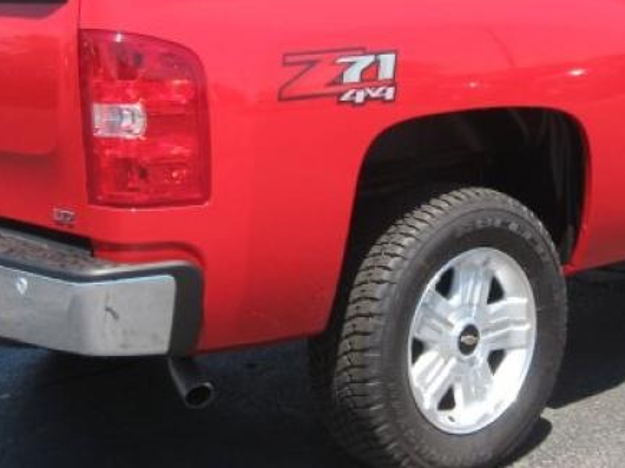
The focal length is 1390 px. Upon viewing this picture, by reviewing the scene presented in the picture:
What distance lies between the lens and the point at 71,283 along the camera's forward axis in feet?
10.3

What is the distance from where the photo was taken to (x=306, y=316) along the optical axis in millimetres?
3495

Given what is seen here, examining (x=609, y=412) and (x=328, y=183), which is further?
(x=609, y=412)

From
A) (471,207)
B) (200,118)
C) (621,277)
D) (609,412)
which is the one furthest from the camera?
(621,277)

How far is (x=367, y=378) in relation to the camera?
3.56 m

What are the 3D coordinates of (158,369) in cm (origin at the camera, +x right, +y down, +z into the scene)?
(-55, 49, 504)

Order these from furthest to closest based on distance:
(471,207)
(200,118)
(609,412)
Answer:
(609,412)
(471,207)
(200,118)

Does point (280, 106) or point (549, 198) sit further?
point (549, 198)

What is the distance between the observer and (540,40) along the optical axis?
12.4 feet

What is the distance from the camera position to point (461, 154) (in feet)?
13.5

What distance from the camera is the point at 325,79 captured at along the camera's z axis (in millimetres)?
3331

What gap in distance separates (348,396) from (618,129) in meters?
1.16

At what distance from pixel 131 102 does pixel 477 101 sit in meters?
0.99

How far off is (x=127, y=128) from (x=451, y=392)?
1273mm

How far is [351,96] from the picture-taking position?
339 cm

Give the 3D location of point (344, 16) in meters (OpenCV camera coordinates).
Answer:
(0.08, -0.53, 3.38)

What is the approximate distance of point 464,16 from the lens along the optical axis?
3.64 m

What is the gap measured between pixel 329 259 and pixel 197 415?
128 centimetres

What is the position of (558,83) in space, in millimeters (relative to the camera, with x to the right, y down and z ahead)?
(685, -419, 3820)

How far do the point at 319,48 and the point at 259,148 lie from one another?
11.6 inches

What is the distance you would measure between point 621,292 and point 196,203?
322 cm

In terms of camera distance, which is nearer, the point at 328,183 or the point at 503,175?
the point at 328,183

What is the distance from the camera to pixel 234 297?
333 centimetres
